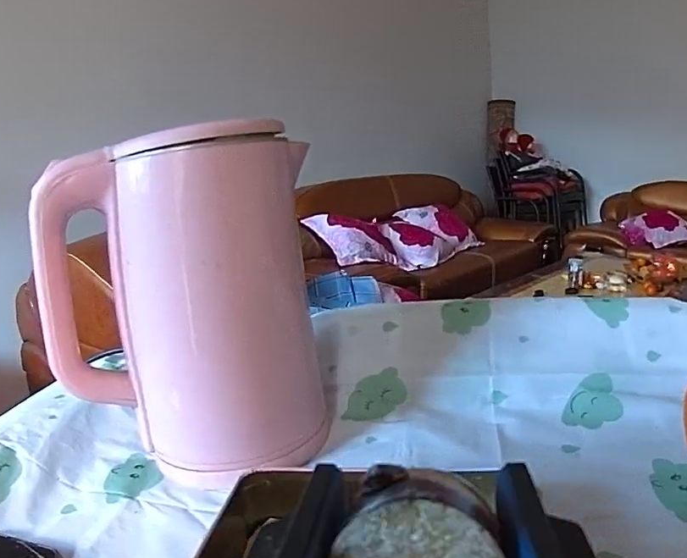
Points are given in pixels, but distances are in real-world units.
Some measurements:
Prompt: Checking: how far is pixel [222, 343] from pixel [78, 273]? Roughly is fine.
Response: 4 ft

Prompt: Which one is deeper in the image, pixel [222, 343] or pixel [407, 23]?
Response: Pixel [407, 23]

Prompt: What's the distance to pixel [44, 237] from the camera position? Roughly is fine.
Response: 1 ft

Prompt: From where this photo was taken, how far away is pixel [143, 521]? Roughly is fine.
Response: 1 ft

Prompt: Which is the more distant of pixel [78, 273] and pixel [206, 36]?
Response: Pixel [206, 36]

